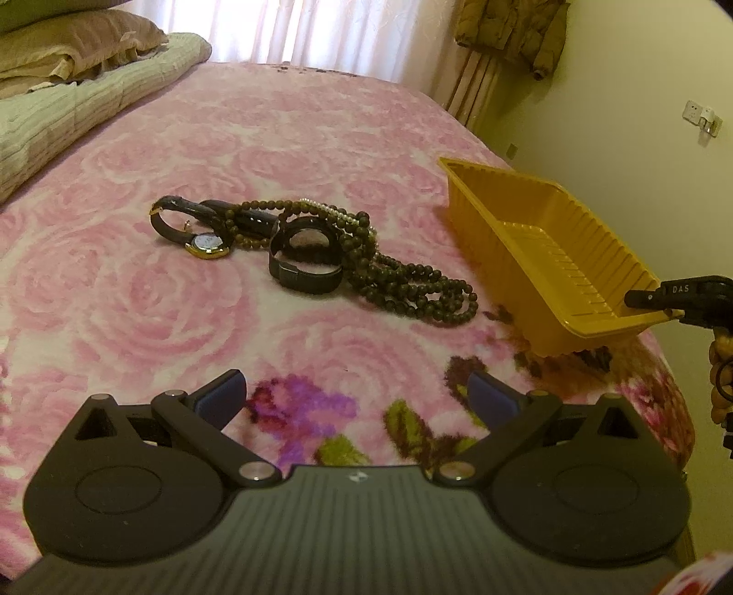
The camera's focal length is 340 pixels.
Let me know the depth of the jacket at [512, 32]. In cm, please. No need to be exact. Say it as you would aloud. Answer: One hundred twenty-eight centimetres
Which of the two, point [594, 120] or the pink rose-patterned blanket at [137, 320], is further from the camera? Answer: Point [594, 120]
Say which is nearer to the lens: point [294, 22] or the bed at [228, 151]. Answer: The bed at [228, 151]
